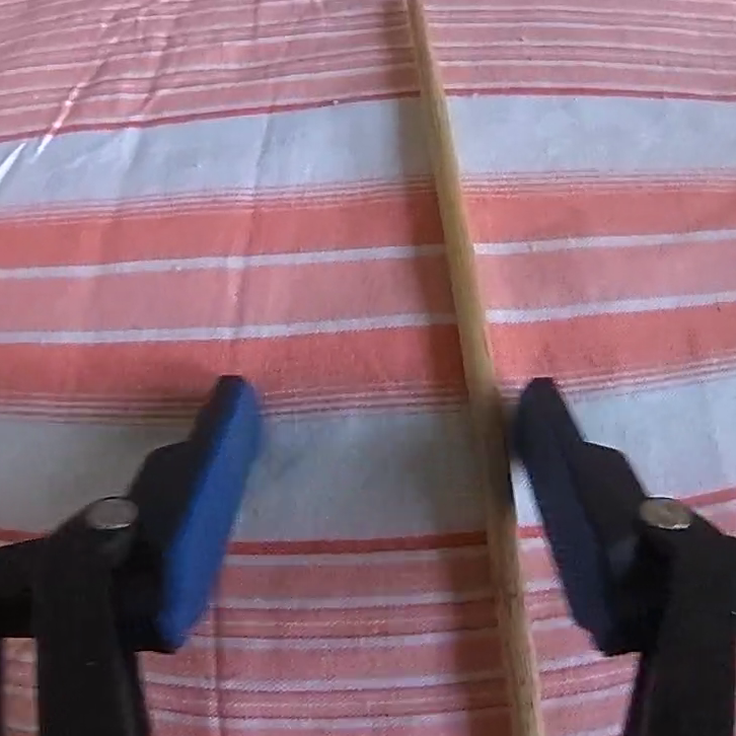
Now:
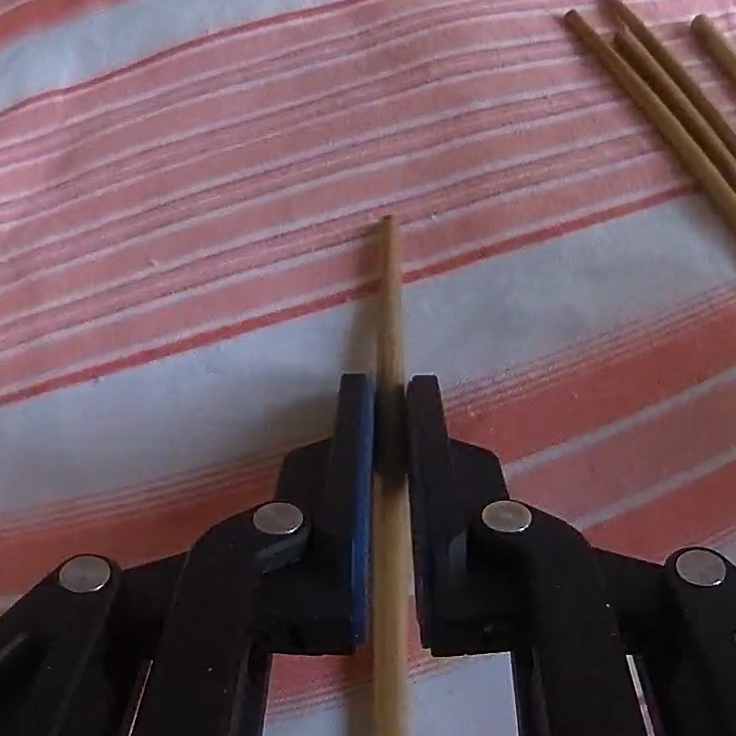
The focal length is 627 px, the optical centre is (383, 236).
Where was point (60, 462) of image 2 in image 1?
[421, 148]
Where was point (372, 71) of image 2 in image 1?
out of view
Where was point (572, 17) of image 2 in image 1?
out of view
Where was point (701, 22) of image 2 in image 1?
out of view
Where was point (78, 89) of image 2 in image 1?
out of view
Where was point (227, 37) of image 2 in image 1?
out of view
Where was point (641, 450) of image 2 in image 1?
out of view
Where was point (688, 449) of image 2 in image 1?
out of view
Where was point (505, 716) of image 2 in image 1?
out of view
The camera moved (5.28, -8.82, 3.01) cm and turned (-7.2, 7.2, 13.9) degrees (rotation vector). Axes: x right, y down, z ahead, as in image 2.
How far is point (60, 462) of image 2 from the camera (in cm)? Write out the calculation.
Match in image 1: (421, 148)
Lens distortion: too large to triangulate
Estimated depth ≈ 11.6 cm
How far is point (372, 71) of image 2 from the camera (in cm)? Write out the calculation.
Match in image 1: out of view, so can't triangulate
Estimated depth ≈ 15.4 cm
